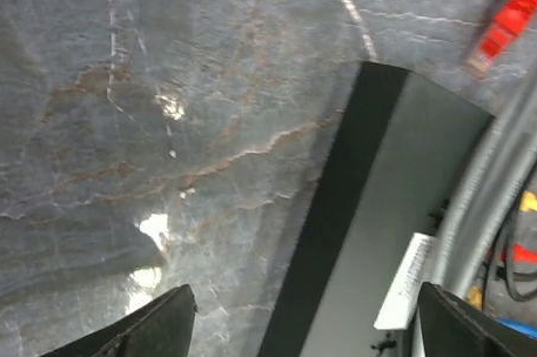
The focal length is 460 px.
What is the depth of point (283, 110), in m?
0.16
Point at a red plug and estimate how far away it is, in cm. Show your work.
Location: (510, 21)
Endpoints: (494, 16), (518, 36)
Apparent span = sqrt((518 - 494)^2 + (36 - 16)^2) = 31 px
Physical span: about 1.3 cm
Distance = focal length * physical span / apparent span = 460 * 1.3 / 31 = 19.3 cm
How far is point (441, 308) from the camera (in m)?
0.13
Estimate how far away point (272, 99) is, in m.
0.16
